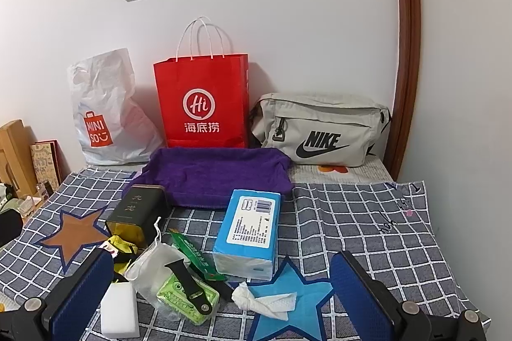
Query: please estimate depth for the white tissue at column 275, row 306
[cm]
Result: 32.1 centimetres
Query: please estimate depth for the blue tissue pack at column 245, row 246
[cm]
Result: 36.3 centimetres
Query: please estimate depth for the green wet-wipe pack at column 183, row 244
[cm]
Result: 39.9 centimetres
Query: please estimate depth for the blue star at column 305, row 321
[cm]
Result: 29.8 centimetres
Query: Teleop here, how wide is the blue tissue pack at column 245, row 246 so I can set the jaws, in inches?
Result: 3.6 inches
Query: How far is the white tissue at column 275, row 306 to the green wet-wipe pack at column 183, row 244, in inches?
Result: 6.8 inches
